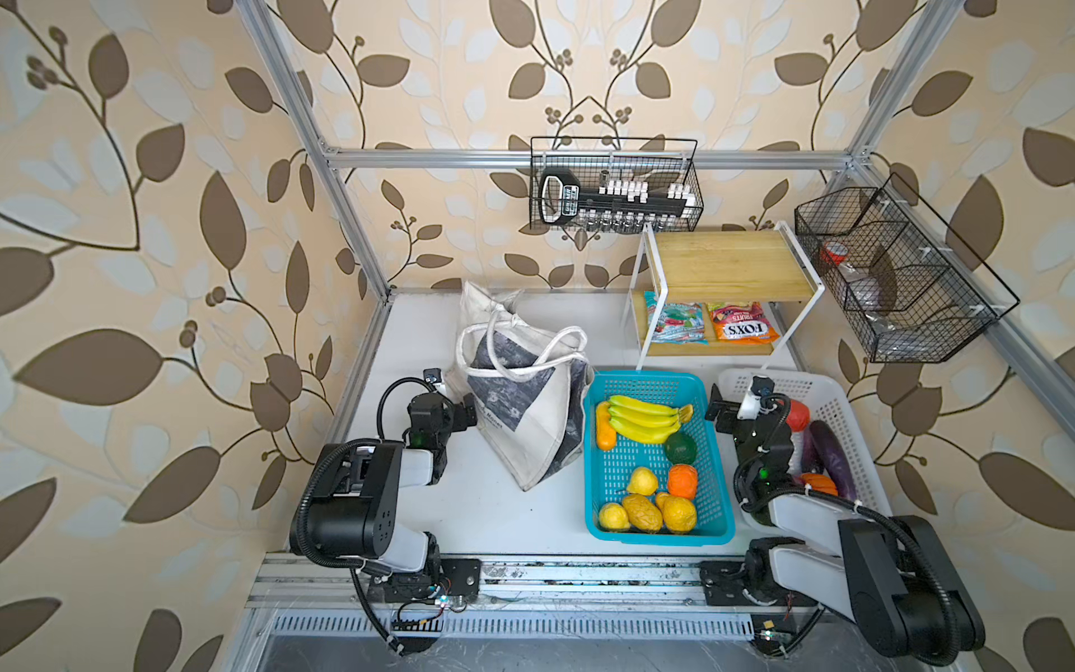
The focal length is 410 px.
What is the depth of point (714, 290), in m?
0.774
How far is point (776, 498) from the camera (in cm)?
62.9
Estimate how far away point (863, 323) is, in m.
0.669
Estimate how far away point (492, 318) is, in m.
0.798
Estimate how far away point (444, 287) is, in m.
1.254
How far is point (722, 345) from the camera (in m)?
0.896
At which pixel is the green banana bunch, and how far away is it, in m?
(635, 419), 0.916 m
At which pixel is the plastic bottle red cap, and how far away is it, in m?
(861, 289), 0.726 m
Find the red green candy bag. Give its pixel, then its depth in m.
(679, 323), 0.904 m
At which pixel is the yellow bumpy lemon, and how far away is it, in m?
(641, 511), 0.792 m
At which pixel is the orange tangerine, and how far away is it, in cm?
(683, 480), 81.8 cm
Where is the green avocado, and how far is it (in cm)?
(680, 448), 85.6 cm
